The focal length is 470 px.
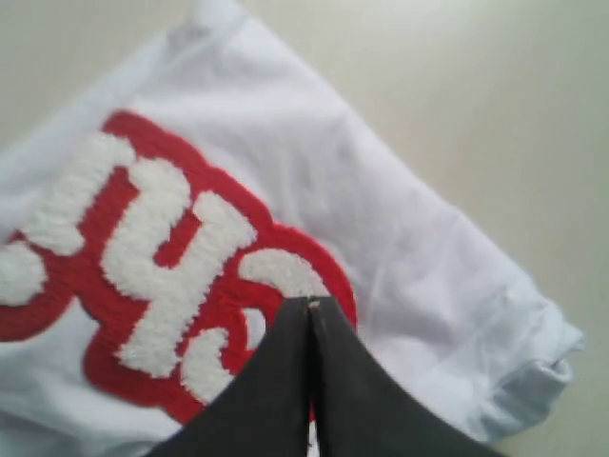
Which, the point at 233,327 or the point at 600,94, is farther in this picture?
the point at 600,94

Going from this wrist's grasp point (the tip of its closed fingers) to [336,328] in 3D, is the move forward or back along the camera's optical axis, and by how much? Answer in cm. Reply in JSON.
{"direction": "back", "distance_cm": 2.3}

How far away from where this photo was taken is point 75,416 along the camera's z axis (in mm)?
164

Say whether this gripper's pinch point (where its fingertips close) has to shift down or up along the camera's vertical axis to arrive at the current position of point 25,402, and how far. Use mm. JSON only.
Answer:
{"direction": "down", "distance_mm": 34}

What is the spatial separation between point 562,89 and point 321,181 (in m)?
0.17

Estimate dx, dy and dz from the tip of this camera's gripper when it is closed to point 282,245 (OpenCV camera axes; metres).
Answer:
(-0.010, -0.017, 0.070)

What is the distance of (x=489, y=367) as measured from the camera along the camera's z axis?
0.22 m

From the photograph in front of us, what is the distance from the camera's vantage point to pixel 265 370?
8.2 centimetres

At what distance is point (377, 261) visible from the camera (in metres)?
0.21

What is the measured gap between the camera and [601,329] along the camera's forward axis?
0.26 metres

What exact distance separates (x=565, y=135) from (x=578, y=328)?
0.358ft

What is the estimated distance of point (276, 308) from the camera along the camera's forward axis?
185 mm

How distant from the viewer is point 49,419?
0.536 ft

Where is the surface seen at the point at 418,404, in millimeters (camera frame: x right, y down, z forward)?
(17, 30, 71)

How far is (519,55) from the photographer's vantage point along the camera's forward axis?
272mm

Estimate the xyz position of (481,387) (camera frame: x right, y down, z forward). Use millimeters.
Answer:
(81, 82, 215)

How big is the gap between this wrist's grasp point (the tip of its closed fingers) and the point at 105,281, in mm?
84

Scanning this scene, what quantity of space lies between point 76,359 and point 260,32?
0.491 ft

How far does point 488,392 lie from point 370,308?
68 millimetres

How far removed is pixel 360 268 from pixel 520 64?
0.16 m

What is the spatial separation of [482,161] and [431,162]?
32mm

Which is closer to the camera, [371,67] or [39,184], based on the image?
[39,184]

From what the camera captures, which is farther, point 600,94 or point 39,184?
point 600,94

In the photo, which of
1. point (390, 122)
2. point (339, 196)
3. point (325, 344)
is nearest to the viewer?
point (325, 344)

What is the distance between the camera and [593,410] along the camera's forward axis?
0.831 feet

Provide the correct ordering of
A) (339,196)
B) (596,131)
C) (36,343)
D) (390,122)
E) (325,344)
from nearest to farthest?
(325,344)
(36,343)
(339,196)
(390,122)
(596,131)

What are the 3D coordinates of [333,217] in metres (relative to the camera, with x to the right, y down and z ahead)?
(0.013, 0.004, 0.204)
